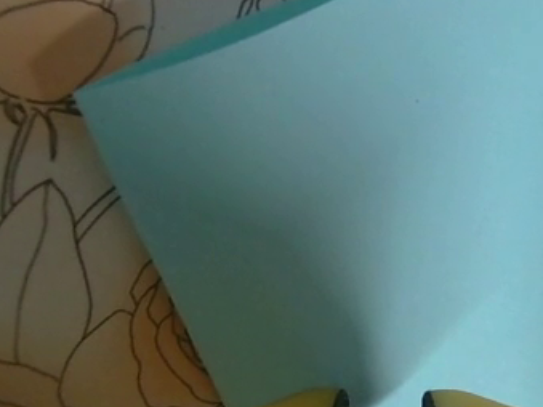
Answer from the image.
How far does the spot at column 338, row 221 lie from the point of view of this shot?
8.4 cm

Am I right that the spot at column 434, row 375 is closer to the camera than the spot at column 63, row 5, or not? Return a boolean.
false

So how far is the spot at column 338, row 221 from the spot at column 434, row 375?
3.7 cm

